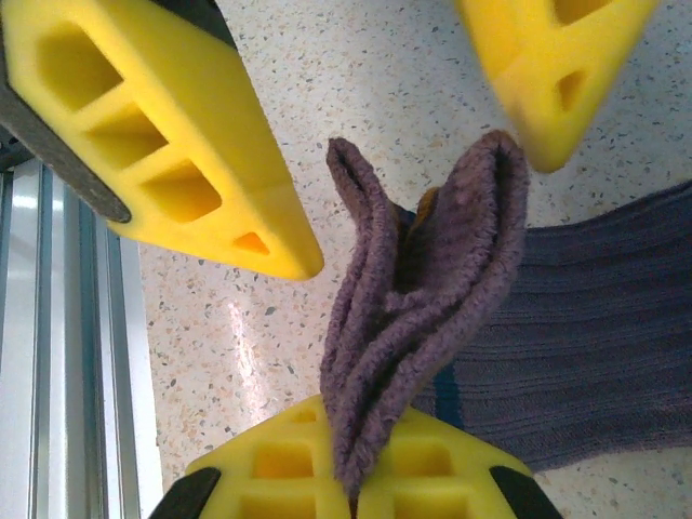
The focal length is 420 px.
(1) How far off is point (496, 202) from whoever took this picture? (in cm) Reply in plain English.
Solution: Looks like 7.4 centimeters.
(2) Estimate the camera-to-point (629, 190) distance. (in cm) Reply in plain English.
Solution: 17.2 centimeters, roughly.
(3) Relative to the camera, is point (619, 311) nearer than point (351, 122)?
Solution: yes
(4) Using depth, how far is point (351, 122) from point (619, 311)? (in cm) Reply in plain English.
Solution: It's about 14.9 centimeters.
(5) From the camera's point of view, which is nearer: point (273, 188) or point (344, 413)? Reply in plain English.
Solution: Point (344, 413) is closer.
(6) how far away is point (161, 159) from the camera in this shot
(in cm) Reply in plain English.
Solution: Depth: 6.9 centimeters.
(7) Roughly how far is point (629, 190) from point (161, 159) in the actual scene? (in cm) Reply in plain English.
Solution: Just about 17.9 centimeters.
